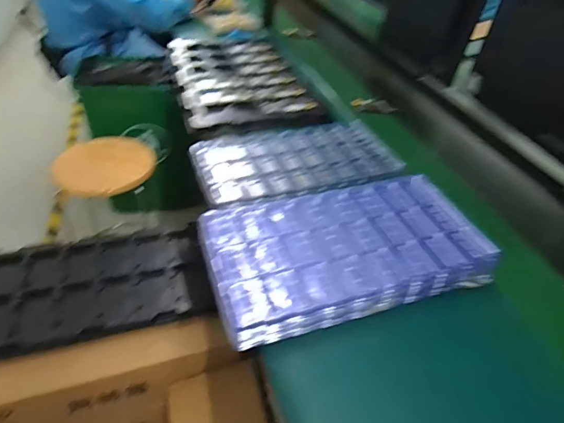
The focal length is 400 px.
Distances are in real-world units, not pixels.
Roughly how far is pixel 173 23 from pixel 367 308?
4.350 feet

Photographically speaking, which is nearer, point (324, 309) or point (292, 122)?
point (324, 309)

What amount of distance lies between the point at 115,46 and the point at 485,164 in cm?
141.8

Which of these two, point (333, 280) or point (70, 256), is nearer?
point (333, 280)

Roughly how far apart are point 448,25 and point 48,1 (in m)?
1.42

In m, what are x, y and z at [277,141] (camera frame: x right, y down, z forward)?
(-0.009, -0.152, 0.873)

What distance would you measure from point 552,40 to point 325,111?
0.47m

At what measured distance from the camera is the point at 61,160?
1286mm

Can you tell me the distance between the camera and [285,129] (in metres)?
0.91

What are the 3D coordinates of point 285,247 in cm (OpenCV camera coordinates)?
(0.6, 5.1, 57.1)

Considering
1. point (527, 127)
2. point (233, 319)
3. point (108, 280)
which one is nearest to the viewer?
point (233, 319)

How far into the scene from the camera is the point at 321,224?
0.61 m

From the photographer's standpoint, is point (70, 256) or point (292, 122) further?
point (70, 256)

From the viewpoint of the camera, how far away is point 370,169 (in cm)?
80.5

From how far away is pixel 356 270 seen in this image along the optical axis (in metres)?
0.55

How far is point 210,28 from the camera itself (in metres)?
1.43

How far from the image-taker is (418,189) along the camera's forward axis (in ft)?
2.28

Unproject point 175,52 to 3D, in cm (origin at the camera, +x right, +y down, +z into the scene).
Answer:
(-33.8, -50.5, 127.0)

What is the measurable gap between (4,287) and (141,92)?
774 millimetres

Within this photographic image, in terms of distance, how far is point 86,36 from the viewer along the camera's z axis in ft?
4.99

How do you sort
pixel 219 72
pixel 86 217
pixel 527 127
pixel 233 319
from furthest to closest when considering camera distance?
1. pixel 86 217
2. pixel 219 72
3. pixel 527 127
4. pixel 233 319

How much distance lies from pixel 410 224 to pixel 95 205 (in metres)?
1.32

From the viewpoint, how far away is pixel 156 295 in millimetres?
951
